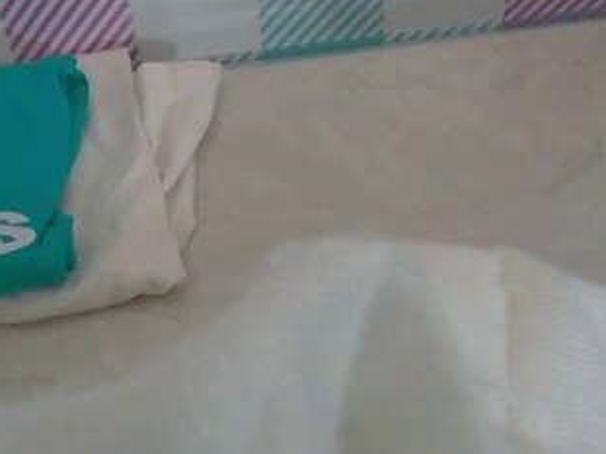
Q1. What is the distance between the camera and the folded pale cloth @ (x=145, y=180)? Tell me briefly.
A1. From the viewpoint of this photo, the folded pale cloth @ (x=145, y=180) is 16.2in away.

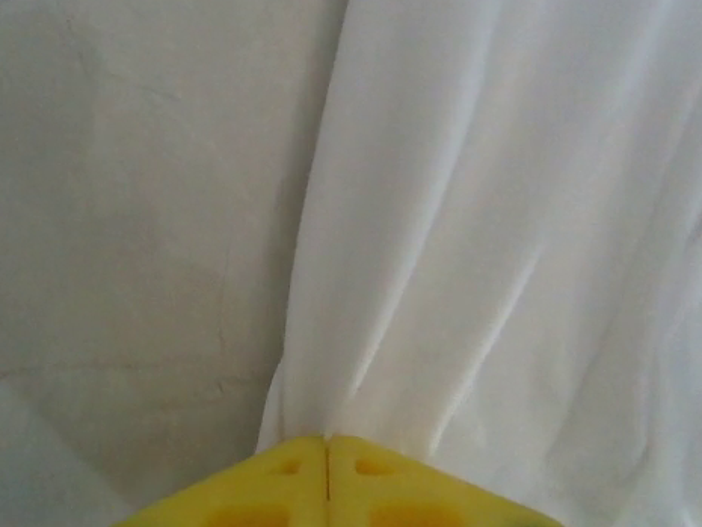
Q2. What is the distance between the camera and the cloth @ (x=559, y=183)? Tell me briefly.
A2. From the viewpoint of this photo, the cloth @ (x=559, y=183) is 4.9in away.

